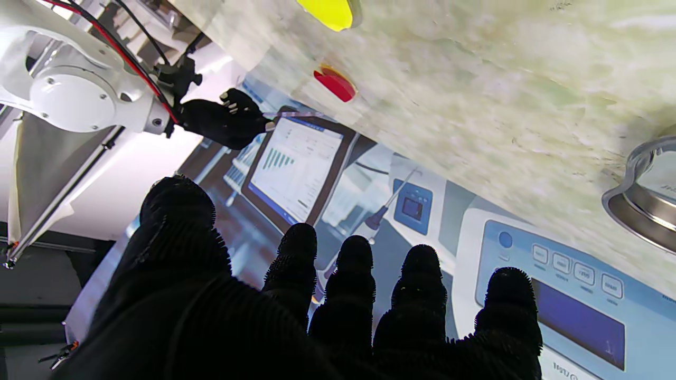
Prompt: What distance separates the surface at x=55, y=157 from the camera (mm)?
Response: 1577

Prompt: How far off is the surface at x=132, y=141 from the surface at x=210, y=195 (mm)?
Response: 686

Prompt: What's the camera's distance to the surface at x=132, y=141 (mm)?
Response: 1423

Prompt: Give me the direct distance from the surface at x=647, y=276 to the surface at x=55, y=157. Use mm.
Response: 2332

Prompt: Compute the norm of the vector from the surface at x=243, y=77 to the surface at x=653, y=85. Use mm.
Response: 1251

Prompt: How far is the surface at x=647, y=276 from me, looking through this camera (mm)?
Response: 400

